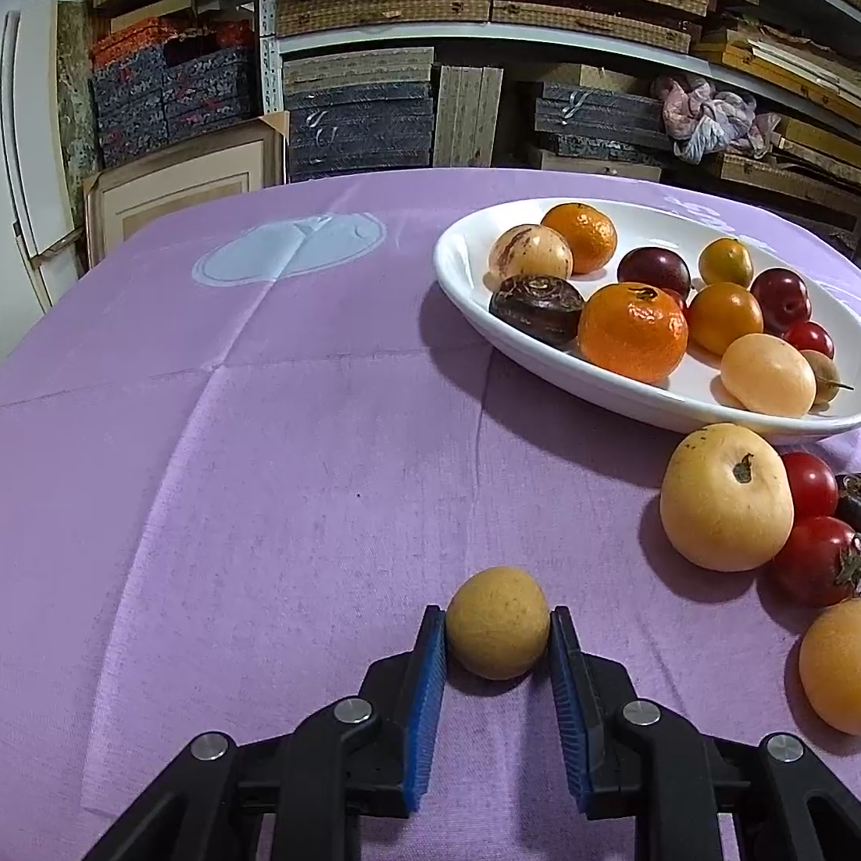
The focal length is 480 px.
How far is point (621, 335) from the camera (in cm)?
17.0
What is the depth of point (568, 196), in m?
0.443
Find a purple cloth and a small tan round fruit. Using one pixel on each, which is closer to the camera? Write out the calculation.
Purple cloth: pixel (221, 451), depth: about 17.0 cm
Small tan round fruit: pixel (496, 623), depth: about 11.0 cm
Comparison: 11.0 < 17.0
Closer: small tan round fruit
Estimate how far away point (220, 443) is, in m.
0.172
